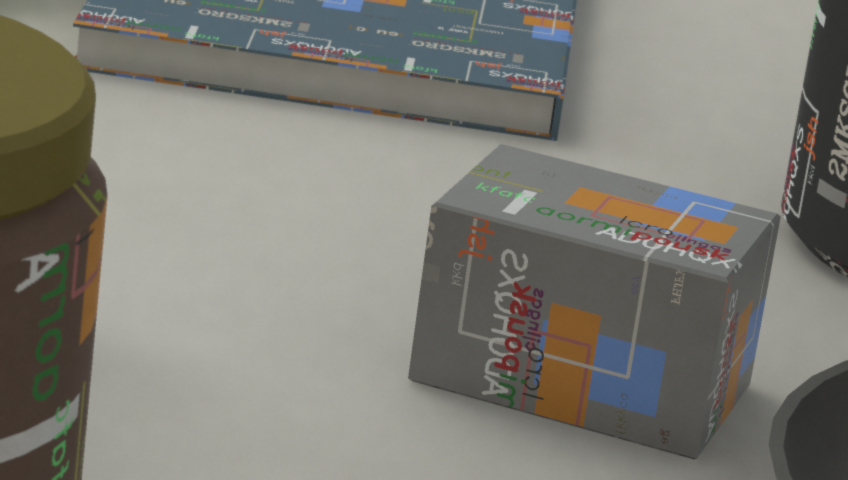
Any idea how far point (x=369, y=434) is from the box @ (x=593, y=298) in cm?

Approx. 5.7 cm.

I'm wondering how far point (x=825, y=424) is from point (x=381, y=412). Use cm.

Approx. 10.0 cm.

How far is the box @ (x=593, y=298) from me, looking through this camera in cm?

Approx. 68.2 cm.

In terms of distance to the camera, which is greater: point (x=825, y=424) or point (x=820, y=1)?

Point (x=820, y=1).

